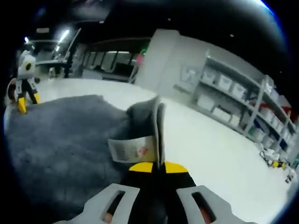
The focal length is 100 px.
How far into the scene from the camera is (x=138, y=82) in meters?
2.680

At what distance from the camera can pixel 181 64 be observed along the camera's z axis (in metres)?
2.336

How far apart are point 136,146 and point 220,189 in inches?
6.68

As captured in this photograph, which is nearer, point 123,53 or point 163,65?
point 163,65

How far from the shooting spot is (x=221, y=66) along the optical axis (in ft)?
5.151

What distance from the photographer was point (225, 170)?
172 mm

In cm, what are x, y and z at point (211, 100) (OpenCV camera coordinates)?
(122.4, -34.4, 193.1)

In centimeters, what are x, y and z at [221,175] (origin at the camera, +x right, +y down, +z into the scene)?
(14.2, 12.9, 15.1)

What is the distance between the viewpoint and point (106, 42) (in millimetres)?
3484

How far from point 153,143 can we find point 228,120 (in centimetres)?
241.7

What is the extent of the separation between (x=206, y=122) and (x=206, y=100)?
1643mm

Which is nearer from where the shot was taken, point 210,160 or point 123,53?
point 210,160

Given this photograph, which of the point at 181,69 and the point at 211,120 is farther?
the point at 181,69

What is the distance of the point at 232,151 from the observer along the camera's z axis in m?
0.285

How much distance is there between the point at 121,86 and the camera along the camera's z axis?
29.63 inches

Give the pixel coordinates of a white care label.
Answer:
[133, 150]

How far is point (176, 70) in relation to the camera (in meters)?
2.415

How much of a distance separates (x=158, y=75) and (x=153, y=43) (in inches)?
40.05
